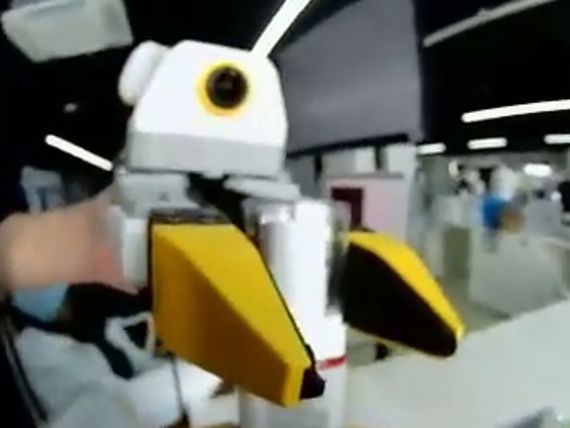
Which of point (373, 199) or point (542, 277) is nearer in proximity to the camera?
point (373, 199)

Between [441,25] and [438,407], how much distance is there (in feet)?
11.465

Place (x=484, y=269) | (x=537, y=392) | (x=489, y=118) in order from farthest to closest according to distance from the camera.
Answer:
(x=489, y=118)
(x=484, y=269)
(x=537, y=392)

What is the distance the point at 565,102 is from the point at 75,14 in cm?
572.8

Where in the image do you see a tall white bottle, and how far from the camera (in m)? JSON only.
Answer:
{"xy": [292, 425], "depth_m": 0.085}

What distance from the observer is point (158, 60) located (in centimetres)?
15.5

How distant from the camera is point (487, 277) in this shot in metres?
2.568

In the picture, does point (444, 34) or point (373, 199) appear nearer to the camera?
point (373, 199)

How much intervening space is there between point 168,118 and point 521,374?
0.708 meters

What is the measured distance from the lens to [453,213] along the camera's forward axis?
3.183 metres

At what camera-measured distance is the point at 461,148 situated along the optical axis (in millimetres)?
5310

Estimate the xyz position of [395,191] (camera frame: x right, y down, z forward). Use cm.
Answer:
(23.6, -5.2, 73.4)

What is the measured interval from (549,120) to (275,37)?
4.297m

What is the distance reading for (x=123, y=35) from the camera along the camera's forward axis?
7.573ft

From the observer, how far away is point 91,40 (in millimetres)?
2211

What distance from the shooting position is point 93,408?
0.836 feet

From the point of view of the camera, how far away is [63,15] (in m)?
1.752

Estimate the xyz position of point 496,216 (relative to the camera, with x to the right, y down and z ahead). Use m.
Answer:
(1.820, -0.038, 2.665)
